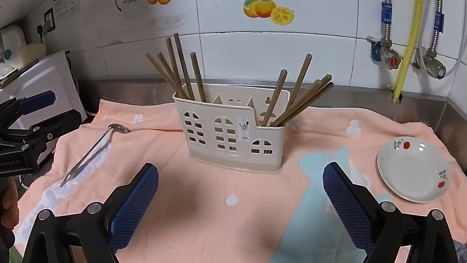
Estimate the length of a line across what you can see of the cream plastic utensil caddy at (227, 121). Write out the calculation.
Actual size ≈ 15.4 cm
Edges: (224, 166), (231, 85)
Size in pixels = √((231 - 224)² + (166 - 85)²) = 81 px
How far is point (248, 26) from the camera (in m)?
0.394
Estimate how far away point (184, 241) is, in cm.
25.3
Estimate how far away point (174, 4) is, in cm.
39.6
